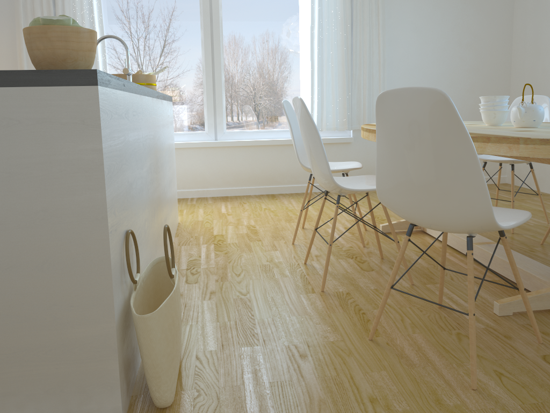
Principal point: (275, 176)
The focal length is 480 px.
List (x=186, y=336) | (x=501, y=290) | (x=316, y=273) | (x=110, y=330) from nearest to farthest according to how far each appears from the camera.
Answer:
(x=110, y=330) → (x=186, y=336) → (x=501, y=290) → (x=316, y=273)

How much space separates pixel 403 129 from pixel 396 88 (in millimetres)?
124

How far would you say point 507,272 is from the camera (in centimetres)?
229

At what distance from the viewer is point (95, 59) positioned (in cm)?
430

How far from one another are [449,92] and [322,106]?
1354 mm

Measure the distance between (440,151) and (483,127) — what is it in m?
1.17

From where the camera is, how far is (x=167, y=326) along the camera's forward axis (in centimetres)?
132

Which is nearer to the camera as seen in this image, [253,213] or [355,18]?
[253,213]

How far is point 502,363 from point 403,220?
170 centimetres

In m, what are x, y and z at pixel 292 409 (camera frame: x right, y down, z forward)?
(0.05, 0.66, 1.35)

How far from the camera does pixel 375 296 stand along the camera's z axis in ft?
7.03

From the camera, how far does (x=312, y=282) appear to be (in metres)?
2.32

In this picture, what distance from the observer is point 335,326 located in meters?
1.86

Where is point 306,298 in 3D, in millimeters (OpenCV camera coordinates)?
(141, 547, 2129)

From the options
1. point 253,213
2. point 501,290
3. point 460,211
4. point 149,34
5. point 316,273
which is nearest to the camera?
point 460,211

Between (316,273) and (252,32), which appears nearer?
(316,273)

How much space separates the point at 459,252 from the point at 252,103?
8.60 ft

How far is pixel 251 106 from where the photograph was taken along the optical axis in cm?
471

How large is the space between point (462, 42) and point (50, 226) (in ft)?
15.2

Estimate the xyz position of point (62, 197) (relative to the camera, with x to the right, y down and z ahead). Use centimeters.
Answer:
(-53, 5, 119)

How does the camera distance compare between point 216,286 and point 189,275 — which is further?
point 189,275

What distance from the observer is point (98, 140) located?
1.18 metres

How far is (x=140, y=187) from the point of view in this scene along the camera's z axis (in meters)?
1.79
